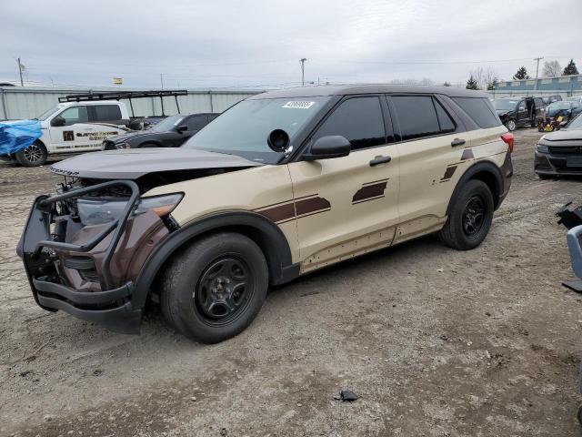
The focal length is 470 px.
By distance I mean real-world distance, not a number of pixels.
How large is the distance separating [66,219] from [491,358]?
2.99m

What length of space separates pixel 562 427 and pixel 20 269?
4.88 meters

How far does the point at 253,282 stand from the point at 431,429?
153cm

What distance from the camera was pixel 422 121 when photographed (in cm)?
459

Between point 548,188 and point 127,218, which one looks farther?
point 548,188

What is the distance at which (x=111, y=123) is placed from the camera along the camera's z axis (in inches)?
591

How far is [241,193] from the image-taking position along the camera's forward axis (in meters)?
3.25

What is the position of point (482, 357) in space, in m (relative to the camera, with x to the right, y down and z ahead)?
(1.27, 0.92, 3.14)

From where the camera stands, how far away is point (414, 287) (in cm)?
429

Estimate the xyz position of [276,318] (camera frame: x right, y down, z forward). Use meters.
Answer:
(-0.11, 0.79, 3.73)

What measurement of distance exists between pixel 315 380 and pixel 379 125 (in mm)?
2328

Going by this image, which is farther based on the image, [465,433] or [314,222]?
[314,222]

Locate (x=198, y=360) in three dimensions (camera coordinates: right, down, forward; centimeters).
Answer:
(-61, 95, 314)

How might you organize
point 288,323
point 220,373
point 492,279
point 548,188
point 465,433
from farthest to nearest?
point 548,188
point 492,279
point 288,323
point 220,373
point 465,433

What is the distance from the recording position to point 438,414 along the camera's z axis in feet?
8.52

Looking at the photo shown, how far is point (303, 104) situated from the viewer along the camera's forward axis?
400 cm

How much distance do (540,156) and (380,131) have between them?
6.52m

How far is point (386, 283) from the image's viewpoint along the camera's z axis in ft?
14.3

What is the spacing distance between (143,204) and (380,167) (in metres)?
2.08

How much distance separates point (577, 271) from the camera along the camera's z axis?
2.11m

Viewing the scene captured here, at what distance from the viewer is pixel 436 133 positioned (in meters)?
4.67

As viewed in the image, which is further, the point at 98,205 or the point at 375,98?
the point at 375,98

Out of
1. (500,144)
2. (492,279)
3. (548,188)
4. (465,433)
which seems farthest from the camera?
(548,188)
